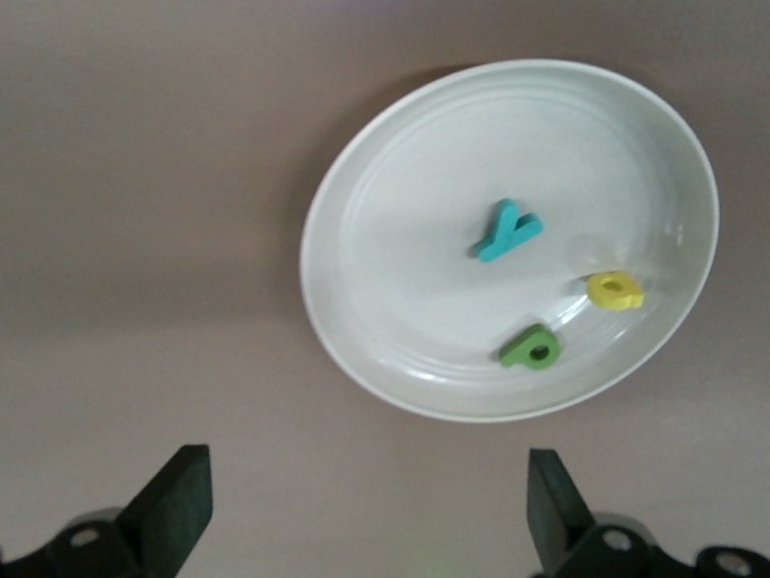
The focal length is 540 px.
Relative to the jaws, the side-to-side position of the beige plate at column 421, row 248 is 1.7 centimeters right.
To point straight at the beige plate at column 421, row 248, the robot's hand shifts in its camera picture up.
The axial distance from the jaws to the beige plate at column 421, row 248 is 11.2 centimeters.
